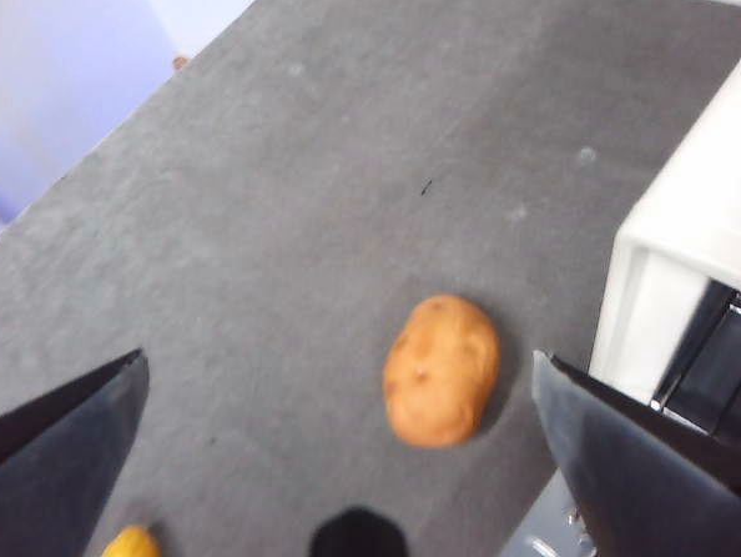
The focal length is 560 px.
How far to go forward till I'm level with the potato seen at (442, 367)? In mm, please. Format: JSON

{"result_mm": 149}

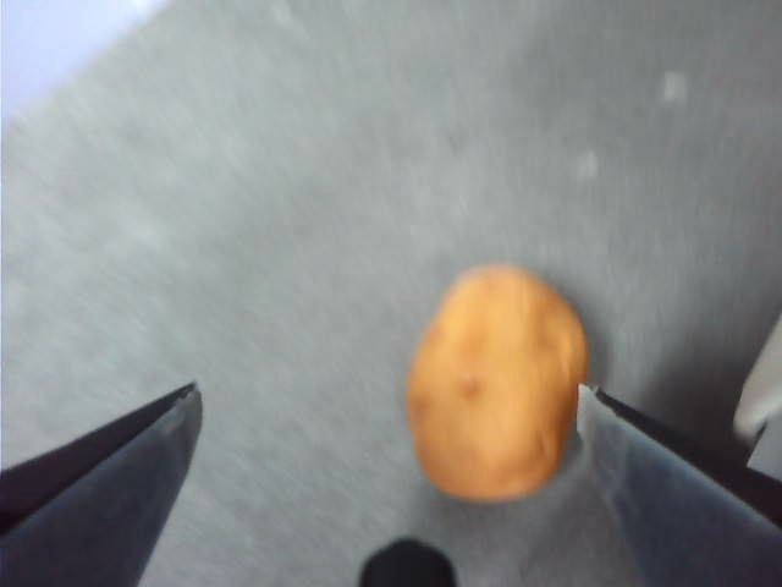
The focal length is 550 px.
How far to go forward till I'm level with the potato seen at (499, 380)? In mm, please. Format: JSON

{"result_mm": 43}

